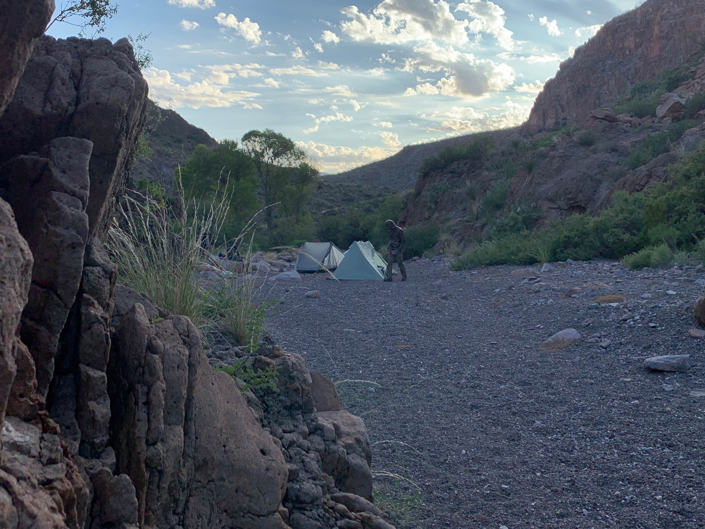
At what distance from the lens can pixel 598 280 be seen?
32.6 ft

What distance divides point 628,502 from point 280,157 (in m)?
29.5

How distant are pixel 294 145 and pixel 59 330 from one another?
101 feet

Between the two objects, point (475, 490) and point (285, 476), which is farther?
point (475, 490)

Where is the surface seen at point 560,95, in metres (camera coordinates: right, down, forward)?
(15.58, -12.67, 46.40)

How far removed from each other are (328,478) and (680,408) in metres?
3.09

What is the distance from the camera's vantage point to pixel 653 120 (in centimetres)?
2215

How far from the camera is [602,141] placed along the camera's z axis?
70.5ft

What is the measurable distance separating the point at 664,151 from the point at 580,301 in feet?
36.6

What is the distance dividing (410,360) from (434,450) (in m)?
2.52

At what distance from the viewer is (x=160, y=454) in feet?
6.72

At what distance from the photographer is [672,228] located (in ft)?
37.5

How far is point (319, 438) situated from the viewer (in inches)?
121

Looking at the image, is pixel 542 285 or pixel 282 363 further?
pixel 542 285

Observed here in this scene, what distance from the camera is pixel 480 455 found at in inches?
166

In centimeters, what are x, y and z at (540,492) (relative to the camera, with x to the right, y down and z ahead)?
(112, 135, 365)

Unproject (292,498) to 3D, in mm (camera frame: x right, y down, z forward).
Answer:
(-247, 969, 2520)

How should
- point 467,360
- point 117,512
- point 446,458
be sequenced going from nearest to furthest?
point 117,512 < point 446,458 < point 467,360

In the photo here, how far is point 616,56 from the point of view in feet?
142

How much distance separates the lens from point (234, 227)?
67.6ft

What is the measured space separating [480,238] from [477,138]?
13106mm

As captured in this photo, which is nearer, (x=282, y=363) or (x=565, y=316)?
(x=282, y=363)

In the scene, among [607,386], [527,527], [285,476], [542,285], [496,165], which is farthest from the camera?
[496,165]
